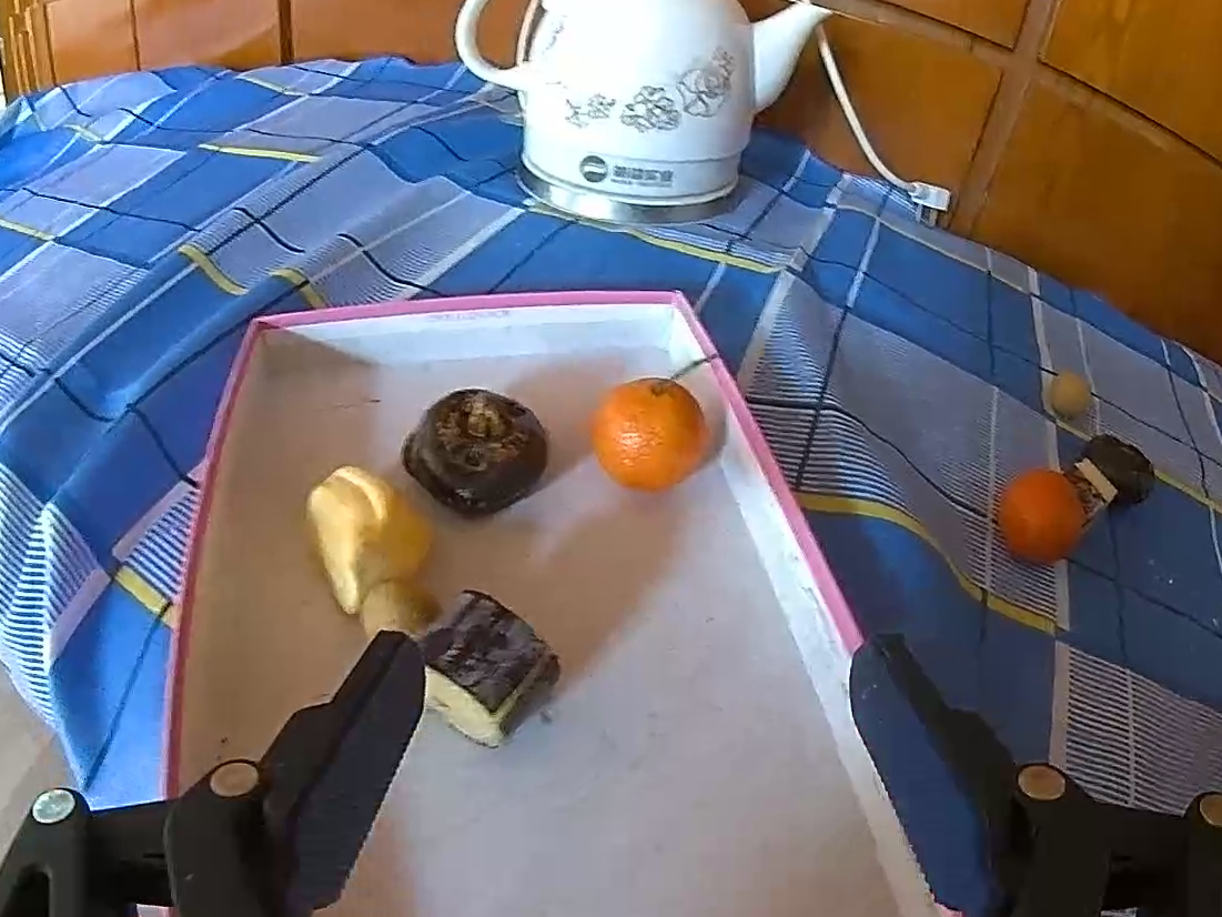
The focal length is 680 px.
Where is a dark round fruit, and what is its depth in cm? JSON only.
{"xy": [475, 451], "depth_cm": 21.6}
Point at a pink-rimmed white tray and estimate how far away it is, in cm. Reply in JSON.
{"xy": [819, 571], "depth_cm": 19.6}
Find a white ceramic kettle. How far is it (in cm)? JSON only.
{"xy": [636, 88], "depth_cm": 34.0}
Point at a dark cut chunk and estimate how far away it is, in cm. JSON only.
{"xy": [492, 667], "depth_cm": 15.4}
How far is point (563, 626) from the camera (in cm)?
20.1
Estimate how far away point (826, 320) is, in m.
0.335
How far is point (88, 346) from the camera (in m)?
0.245
